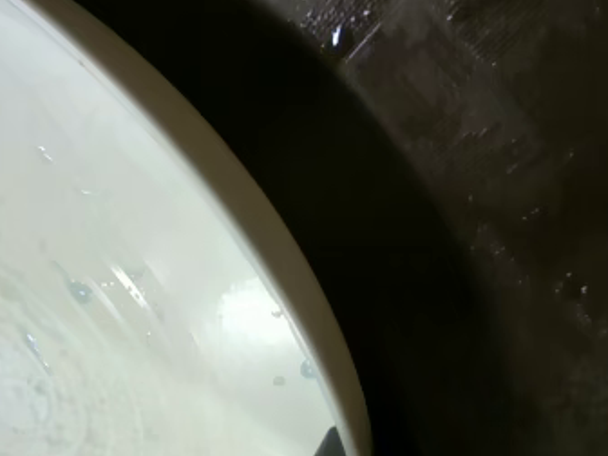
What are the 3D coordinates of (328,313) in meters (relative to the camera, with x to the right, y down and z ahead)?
(0.004, 0.012, 0.081)

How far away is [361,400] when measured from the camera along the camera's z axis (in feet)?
0.260

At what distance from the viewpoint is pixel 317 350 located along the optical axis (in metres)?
0.074

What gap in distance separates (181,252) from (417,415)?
44 millimetres

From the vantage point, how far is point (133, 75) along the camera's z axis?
7.8cm

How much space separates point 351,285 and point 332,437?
0.89 inches

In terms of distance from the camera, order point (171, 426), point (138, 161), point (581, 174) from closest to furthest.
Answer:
point (581, 174) → point (138, 161) → point (171, 426)

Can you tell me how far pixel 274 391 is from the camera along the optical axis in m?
0.093

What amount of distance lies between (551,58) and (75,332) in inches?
3.57

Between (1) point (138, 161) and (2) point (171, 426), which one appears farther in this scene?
(2) point (171, 426)

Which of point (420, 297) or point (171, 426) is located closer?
point (420, 297)

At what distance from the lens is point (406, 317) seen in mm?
83

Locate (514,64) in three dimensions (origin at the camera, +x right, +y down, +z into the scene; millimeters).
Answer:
(24, -18, 64)

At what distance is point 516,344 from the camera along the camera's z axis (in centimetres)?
7.7

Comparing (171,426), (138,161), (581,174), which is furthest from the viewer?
(171,426)

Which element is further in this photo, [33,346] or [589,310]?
[33,346]

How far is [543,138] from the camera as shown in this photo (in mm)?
65

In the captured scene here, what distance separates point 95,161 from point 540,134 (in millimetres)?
63

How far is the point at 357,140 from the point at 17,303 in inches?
2.94

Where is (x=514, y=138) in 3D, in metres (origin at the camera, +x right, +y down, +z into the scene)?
(0.025, -0.011, 0.067)

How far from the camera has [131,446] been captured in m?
0.117

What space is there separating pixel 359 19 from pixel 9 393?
107 millimetres

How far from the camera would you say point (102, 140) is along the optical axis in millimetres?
88
